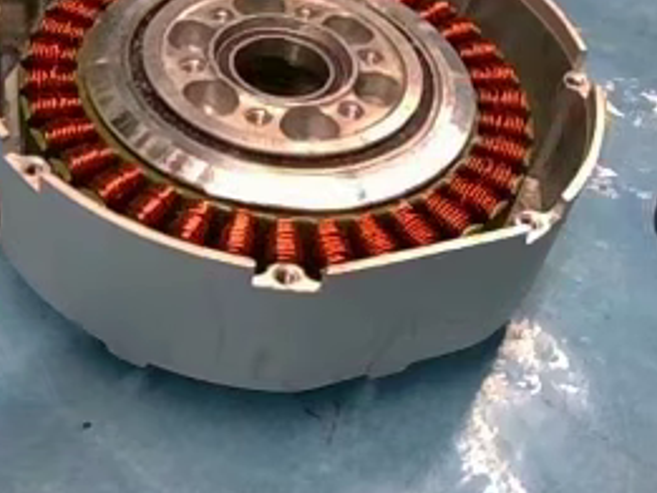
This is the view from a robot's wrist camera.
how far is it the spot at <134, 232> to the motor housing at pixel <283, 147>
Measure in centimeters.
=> Approx. 3.0 centimetres
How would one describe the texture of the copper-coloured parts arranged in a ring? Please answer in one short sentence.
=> They have a ridged texture formed by tightly wound wire.
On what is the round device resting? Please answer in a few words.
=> On a blue surface.
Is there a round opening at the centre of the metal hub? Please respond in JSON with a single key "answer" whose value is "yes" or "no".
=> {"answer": "yes"}
